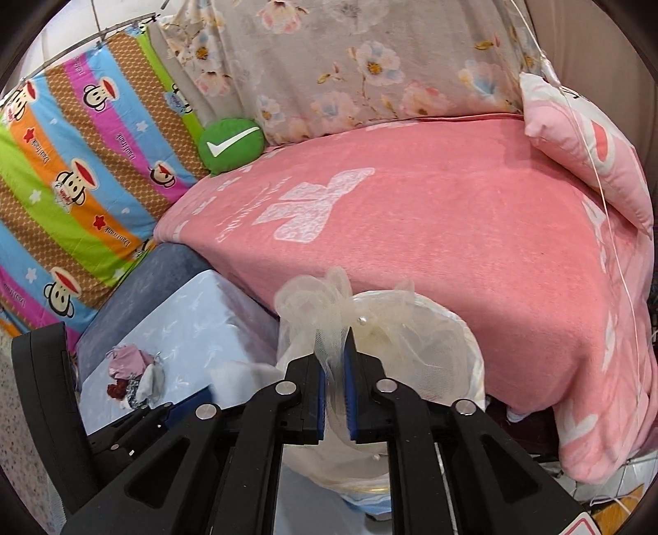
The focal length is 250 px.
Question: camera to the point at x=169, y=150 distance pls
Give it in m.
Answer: 0.952 m.

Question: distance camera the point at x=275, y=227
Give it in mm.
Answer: 507 mm.

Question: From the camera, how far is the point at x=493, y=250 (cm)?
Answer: 28.2 cm.

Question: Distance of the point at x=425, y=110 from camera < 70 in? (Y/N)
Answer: Y.

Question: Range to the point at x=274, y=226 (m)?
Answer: 0.515 m.

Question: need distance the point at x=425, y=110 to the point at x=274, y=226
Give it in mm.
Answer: 647 mm.

